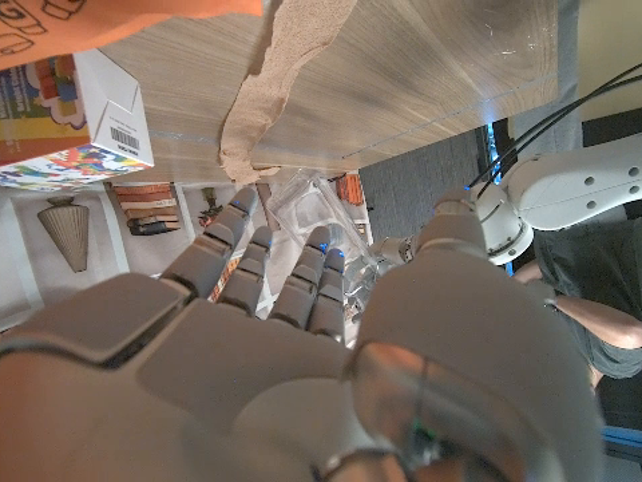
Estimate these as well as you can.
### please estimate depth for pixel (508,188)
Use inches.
About 14.3in.

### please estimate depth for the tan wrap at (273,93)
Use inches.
About 15.4in.

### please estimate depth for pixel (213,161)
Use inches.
About 24.5in.

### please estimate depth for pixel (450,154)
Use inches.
About 77.3in.

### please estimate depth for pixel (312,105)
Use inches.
About 18.2in.

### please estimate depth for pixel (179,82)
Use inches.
About 13.0in.

